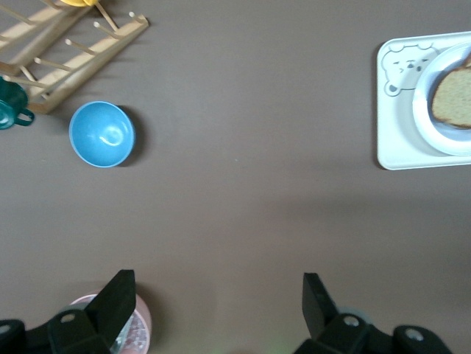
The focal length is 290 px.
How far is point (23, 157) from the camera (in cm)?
65.6
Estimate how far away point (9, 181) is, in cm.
66.7
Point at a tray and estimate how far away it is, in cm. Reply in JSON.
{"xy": [402, 57], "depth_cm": 58.4}
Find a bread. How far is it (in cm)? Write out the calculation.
Pixel: (452, 99)
Edges: (451, 71), (451, 124)
Size in the image = 124 - 71 = 53 px
Physical size: about 10.0 cm
Depth = focal length * physical size / size in the image = 290 * 10.0 / 53 = 54.7 cm
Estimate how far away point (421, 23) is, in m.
0.574
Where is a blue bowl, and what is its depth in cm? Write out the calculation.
Pixel: (101, 134)
Edges: (77, 110), (125, 158)
Size in the image = sqrt((125 - 77)^2 + (158 - 110)^2) = 68 px
Physical size: about 13.3 cm
Depth = focal length * physical size / size in the image = 290 * 13.3 / 68 = 56.7 cm
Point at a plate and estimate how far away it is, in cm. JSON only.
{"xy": [452, 140], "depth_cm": 60.2}
